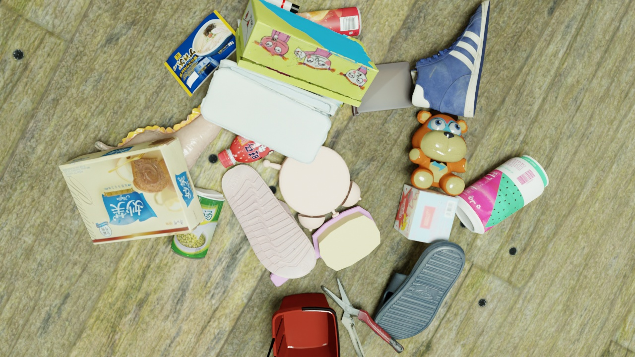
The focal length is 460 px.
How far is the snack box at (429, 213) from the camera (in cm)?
86.3
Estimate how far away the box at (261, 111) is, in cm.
77.3
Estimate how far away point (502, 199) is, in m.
0.83
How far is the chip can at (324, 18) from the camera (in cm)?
81.4
